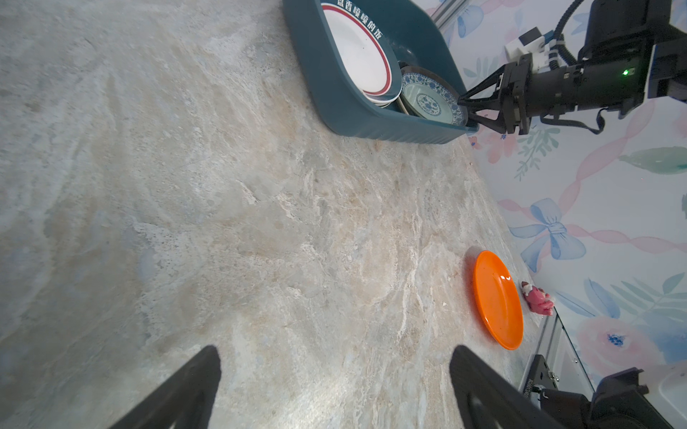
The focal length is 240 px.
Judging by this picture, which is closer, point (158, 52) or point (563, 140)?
point (158, 52)

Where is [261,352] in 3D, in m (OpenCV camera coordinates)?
(-0.060, 0.097, 0.185)

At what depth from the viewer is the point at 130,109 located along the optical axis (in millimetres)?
182

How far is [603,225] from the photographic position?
1.664 ft

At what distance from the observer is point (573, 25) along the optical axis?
48.5 centimetres

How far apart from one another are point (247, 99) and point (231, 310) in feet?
0.63

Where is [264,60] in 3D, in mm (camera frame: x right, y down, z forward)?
(-86, -171, 277)

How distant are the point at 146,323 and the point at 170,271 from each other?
0.105 feet

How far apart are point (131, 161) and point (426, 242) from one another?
34.6 centimetres

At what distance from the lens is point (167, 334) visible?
0.510 feet

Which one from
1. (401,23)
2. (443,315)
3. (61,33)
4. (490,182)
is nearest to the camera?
(61,33)

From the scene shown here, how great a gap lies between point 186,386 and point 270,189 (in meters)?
0.18

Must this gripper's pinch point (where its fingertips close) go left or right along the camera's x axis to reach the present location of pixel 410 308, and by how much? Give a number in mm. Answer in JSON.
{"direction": "right", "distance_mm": 89}

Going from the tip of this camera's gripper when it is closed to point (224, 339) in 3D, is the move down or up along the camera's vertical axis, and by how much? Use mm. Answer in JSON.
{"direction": "down", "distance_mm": 31}

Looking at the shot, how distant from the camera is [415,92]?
428 millimetres

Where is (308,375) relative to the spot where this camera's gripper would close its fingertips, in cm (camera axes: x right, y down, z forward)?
(-2.5, 7.2, 10.5)

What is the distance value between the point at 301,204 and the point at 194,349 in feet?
0.47

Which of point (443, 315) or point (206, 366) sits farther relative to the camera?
point (443, 315)

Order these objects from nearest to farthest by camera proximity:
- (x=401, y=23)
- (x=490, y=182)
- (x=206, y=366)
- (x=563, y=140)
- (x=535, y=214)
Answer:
(x=206, y=366) < (x=401, y=23) < (x=563, y=140) < (x=535, y=214) < (x=490, y=182)

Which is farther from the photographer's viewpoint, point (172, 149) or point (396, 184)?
point (396, 184)

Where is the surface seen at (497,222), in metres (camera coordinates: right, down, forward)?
(0.366, 0.008, 0.552)

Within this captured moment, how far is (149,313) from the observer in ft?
0.50

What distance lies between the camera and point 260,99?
0.843 ft

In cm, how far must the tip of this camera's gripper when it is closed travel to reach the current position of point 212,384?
4.8

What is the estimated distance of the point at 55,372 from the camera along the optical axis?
0.410ft

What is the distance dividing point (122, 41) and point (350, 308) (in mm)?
293

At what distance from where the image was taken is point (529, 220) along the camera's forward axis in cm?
59.5
